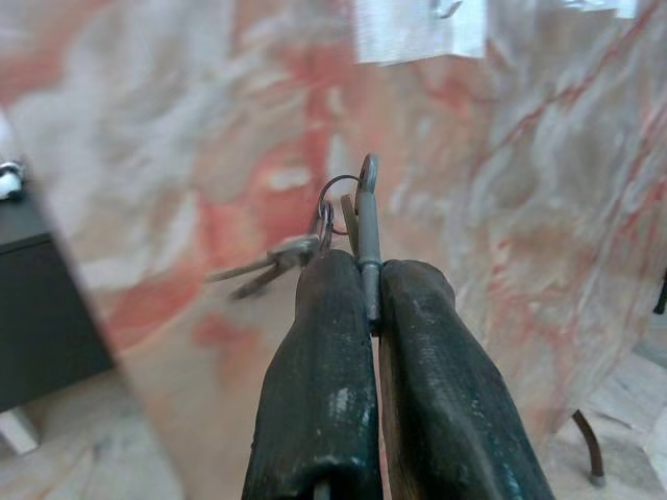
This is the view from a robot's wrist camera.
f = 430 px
Q: Depth of pixel (448, 223) from the viewer?
(a) 30 cm
(b) 18 cm
(c) 48 cm
(d) 78 cm
A: (a)
Q: Is it the case that pixel (136, 313) lies farther from the camera than pixel (158, 80)?
(a) No
(b) Yes
A: (b)
Q: what depth is pixel (157, 260) at
(a) 64 cm
(b) 18 cm
(c) 9 cm
(d) 34 cm
A: (b)
Q: Pixel (170, 161) — depth?
(a) 9 cm
(b) 17 cm
A: (b)
Q: If you stretched a string from pixel (448, 223) straight to pixel (192, 136), how long would it be?
(a) 71 cm
(b) 137 cm
(c) 19 cm
(d) 37 cm
A: (c)
